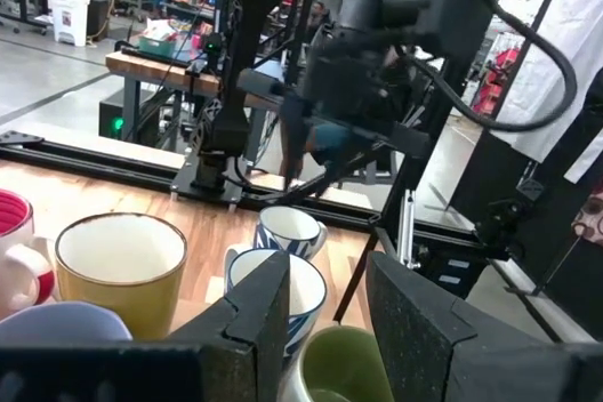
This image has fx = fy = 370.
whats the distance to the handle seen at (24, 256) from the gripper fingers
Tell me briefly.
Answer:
Close to 11.3 inches.
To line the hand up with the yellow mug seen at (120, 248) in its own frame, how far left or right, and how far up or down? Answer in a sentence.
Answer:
To line the gripper up with the yellow mug seen at (120, 248) in its own frame, it should move 6.3 inches to the left and 3.3 inches down.
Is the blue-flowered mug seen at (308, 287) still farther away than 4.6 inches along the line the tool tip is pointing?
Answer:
Yep
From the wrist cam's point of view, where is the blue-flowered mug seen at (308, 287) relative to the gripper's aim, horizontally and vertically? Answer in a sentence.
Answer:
Move 0.1 inches to the left and 4.6 inches down to align with the blue-flowered mug seen at (308, 287).
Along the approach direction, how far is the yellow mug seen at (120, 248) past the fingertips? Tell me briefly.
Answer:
7.0 inches along the approach axis.
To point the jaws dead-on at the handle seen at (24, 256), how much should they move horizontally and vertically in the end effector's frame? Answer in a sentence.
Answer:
The in-plane displacement from the gripper axis to the handle seen at (24, 256) amounts to 8.9 inches to the left and 3.2 inches down.
